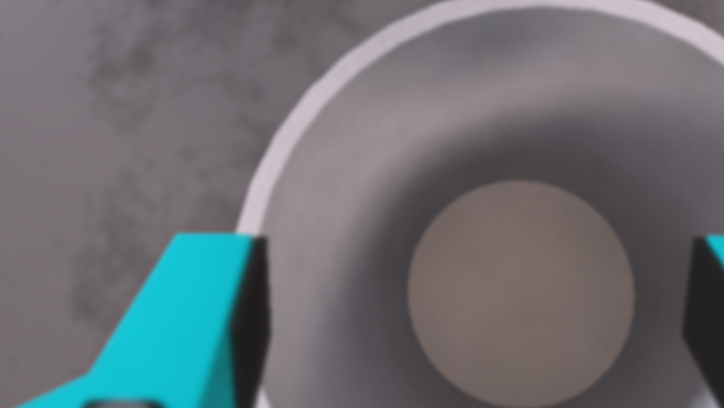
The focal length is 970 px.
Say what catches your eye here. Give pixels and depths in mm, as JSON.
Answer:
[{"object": "cup", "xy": [528, 265], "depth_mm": 235}]

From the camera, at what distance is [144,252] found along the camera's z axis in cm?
25.1

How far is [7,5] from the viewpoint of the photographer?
0.263 meters

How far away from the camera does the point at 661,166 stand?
0.177 metres

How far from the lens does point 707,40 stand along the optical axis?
130 mm

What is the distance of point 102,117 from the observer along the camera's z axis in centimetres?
25.6
